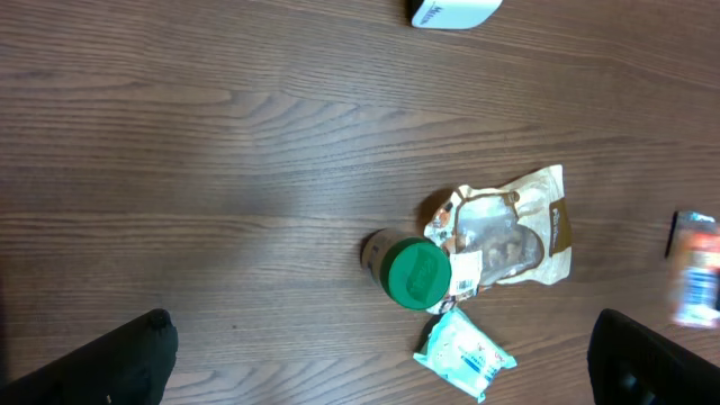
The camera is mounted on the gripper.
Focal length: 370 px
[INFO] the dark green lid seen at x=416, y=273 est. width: 2.6 inches
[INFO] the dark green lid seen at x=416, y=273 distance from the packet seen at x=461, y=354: 6.5 inches
